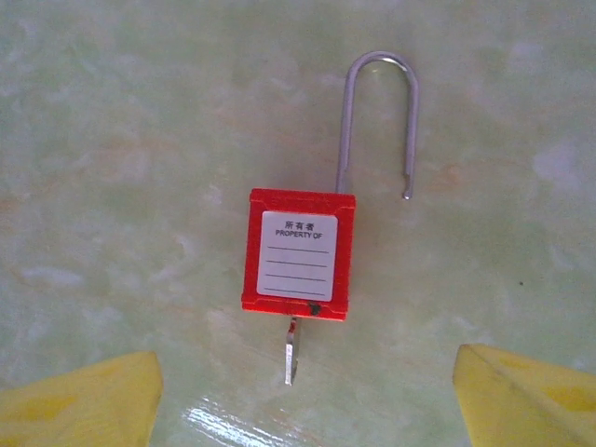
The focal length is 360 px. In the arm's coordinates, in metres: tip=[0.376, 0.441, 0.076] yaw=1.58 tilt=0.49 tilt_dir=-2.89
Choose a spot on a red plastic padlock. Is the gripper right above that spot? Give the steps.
Red plastic padlock: at (298, 265)
Going straight down, the gripper lands at: (324, 317)
Gap right in the picture ≈ -0.008 m
Gap up in the picture ≈ 0.023 m
Picture right, in the arm's axes = (cos(yaw), sin(yaw)) = (cos(1.58), sin(1.58)) = (-0.009, 1.000)
Picture up, in the arm's axes = (-sin(yaw), cos(yaw)) = (-1.000, -0.009)
Move = gap right × picture right + gap up × picture up = -0.008 × (-0.009, 1.000) + 0.023 × (-1.000, -0.009) = (-0.023, -0.008) m
New position = tip + move = (0.376, 0.441) + (-0.023, -0.008) = (0.353, 0.433) m
Length of the move = √((-0.023)² + (-0.008)²) = 0.024 m
Lined up (within 0.02 m)? 0.024 ≥ 0.02, so no
